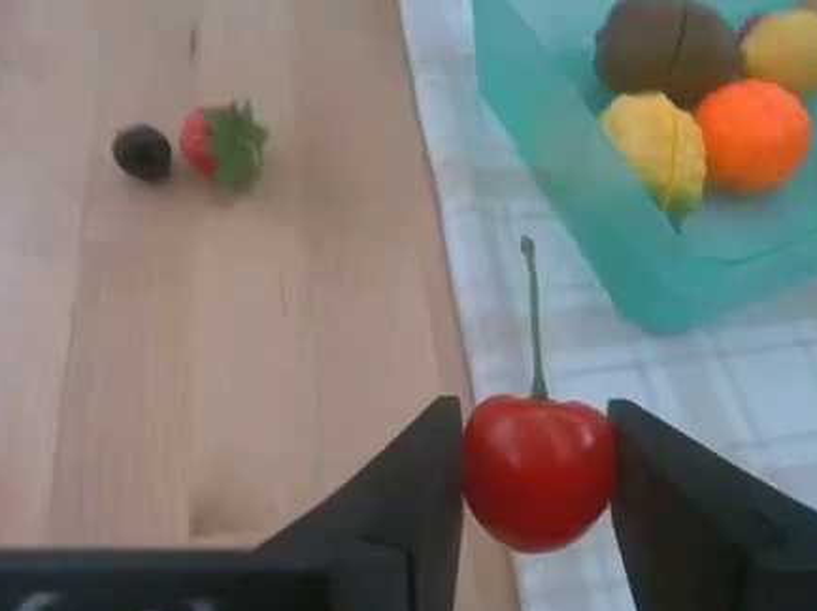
How much is the width of the small red fruit at 221,140?
Options: 0.034m | 0.016m | 0.161m | 0.074m
0.034m

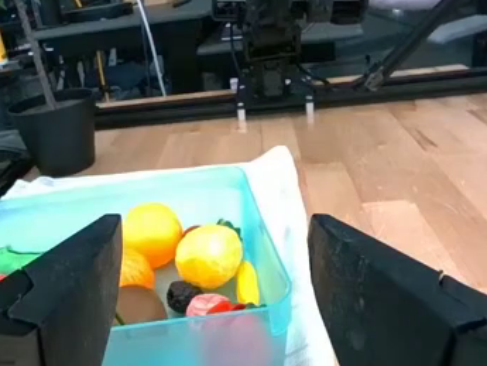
How much is the width of the lemon at 208,255?
Options: 0.045m | 0.028m | 0.018m | 0.071m
0.045m

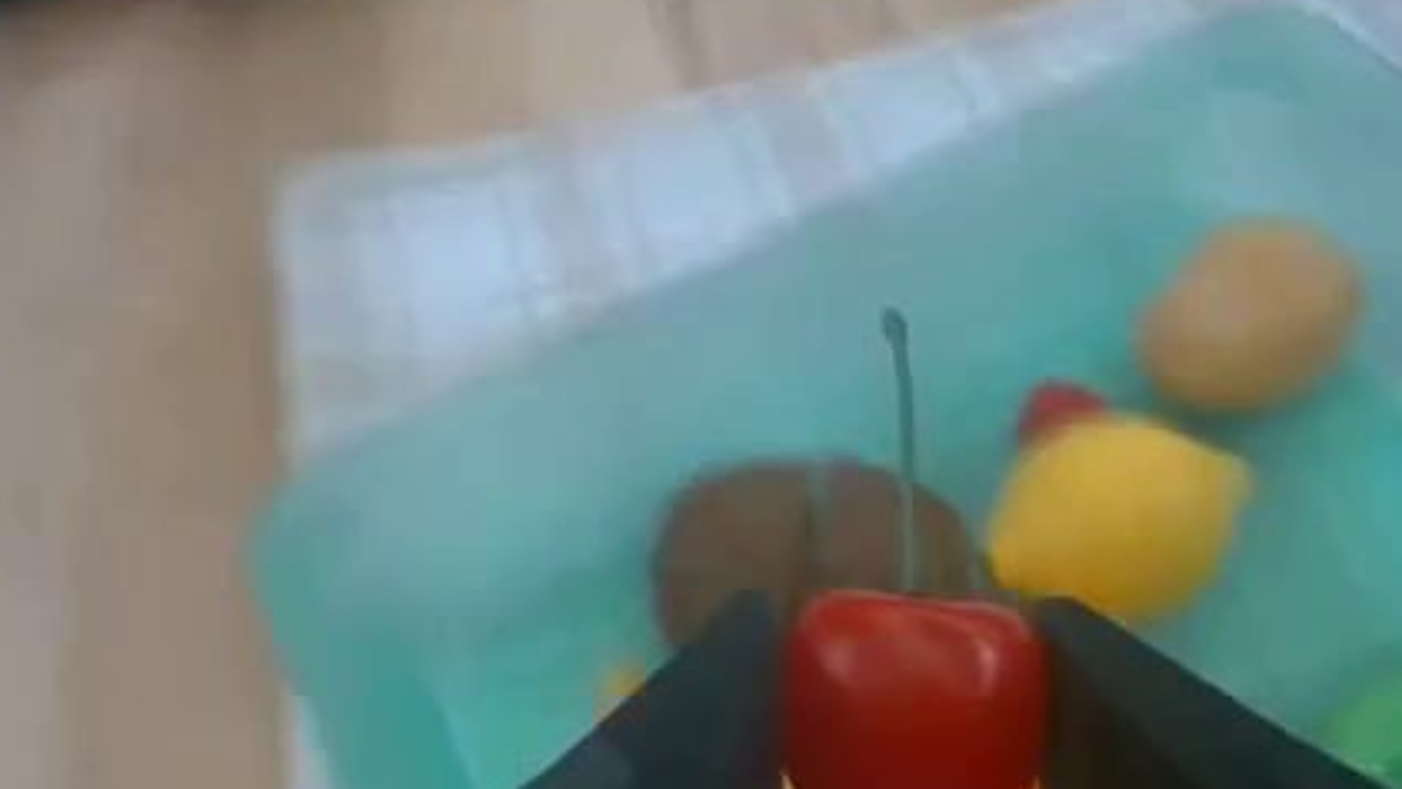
How much is the width of the potato at 1247,327?
Options: 0.047m | 0.013m | 0.025m
0.047m

